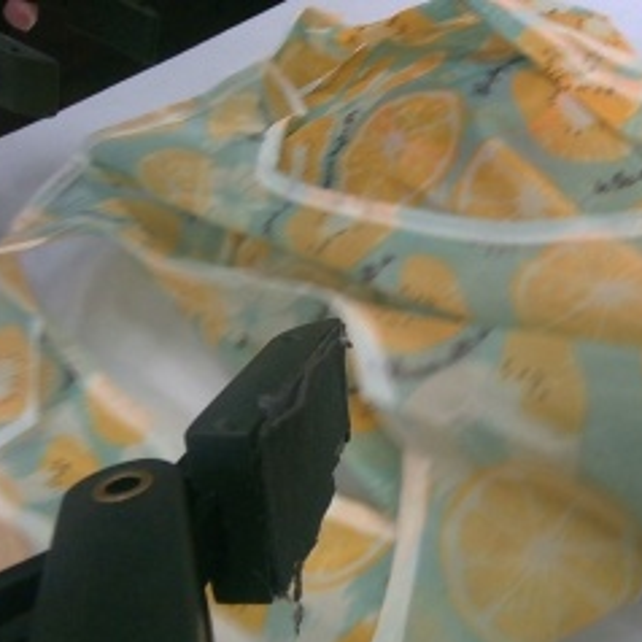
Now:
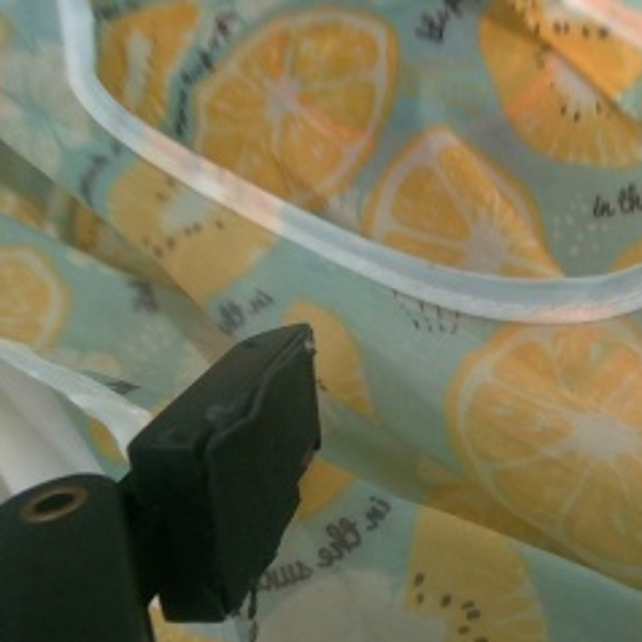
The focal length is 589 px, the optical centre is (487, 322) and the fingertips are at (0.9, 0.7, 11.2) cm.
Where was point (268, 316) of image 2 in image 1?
[392, 267]
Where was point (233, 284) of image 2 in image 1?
[369, 255]
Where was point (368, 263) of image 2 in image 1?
[454, 230]
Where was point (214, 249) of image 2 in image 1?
[355, 239]
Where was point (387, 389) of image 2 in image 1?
[472, 294]
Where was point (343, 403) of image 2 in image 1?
[446, 307]
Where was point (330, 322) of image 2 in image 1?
[431, 262]
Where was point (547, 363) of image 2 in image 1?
[575, 262]
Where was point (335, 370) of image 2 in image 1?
[437, 289]
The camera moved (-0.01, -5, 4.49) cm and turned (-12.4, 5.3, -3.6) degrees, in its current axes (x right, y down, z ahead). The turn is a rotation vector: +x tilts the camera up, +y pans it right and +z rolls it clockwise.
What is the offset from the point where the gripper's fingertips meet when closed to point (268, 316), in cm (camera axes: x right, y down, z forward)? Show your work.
Match in image 1: (392, 267)
Lens distortion: small
With the camera's turn undone = (392, 267) rotated by (12.4, -5.3, 3.6) degrees = (337, 123)
Parallax in y = 123 - 316 = -193 px
Pixels from centre = 123 - 322 = -199 px
Depth = (focal length · move down - pixels from centre · move ahead) / parallax = (589 · (-5) - (-199) · 4.49) / (-193) = (-2945 - (-893.51)) / (-193) = -2051.49 / (-193) = 10.6 cm
Right of the camera = (x - centre x) · depth / focal length = (268 - 487) · 10.6 / 589 = -3.9 cm
Down from the camera = (y - centre y) · depth / focal length = (316 - 322) · 10.6 / 589 = -0.1 cm
From the fingertips = (right, down, depth) - fingertips = (-3.9, -0.1, 10.6) - (0.9, 0.7, 11.2) = (-4.8, -0.8, -0.6) cm
Is that point where the fingertips would close? maybe
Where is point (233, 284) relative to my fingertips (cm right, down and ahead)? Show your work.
Match in image 1: (369, 255)
Lens distortion: small
With the camera's turn undone = (369, 255) rotated by (12.4, -5.3, 3.6) degrees = (312, 107)
Parallax in y = 107 - 284 = -177 px
Pixels from centre = 107 - 322 = -215 px
Depth = (focal length · move down - pixels from centre · move ahead) / parallax = (589 · (-5) - (-215) · 4.49) / (-177) = (-2945 - (-965.35)) / (-177) = -1979.65 / (-177) = 11.2 cm
Right of the camera = (x - centre x) · depth / focal length = (233 - 487) · 11.2 / 589 = -4.8 cm
Down from the camera = (y - centre y) · depth / focal length = (284 - 322) · 11.2 / 589 = -0.7 cm
From the fingertips = (right, down, depth) - fingertips = (-4.8, -0.7, 11.2) - (0.9, 0.7, 11.2) = (-5.7, -1.4, 0.0) cm
Is that point where the fingertips would close? no
